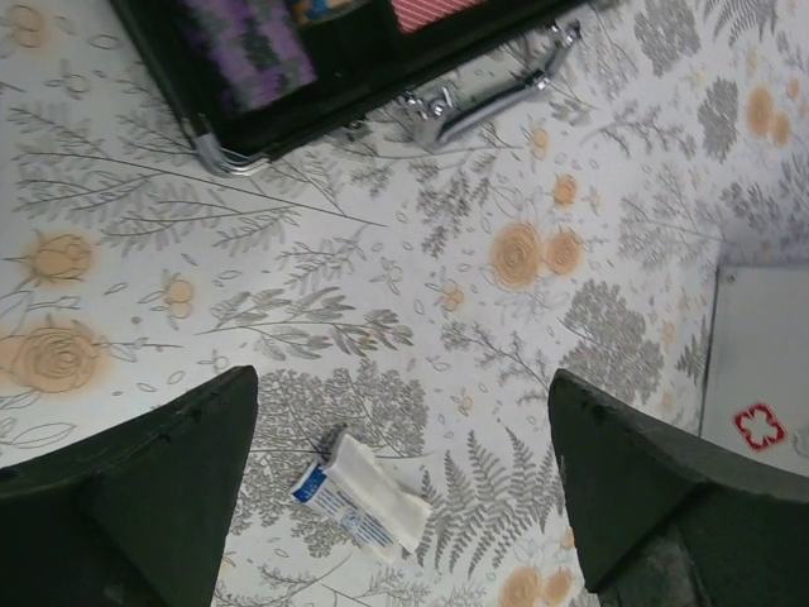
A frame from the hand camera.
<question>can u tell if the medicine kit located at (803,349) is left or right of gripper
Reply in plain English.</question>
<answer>Right, I think.</answer>
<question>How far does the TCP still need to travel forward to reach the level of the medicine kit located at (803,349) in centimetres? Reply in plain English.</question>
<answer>Approximately 15.4 centimetres.</answer>
